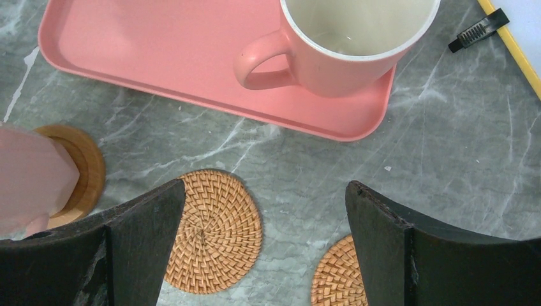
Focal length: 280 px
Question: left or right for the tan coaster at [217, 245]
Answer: Easy: left.

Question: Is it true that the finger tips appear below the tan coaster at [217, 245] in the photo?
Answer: No.

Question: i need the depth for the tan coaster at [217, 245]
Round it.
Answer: It's about 9 inches away.

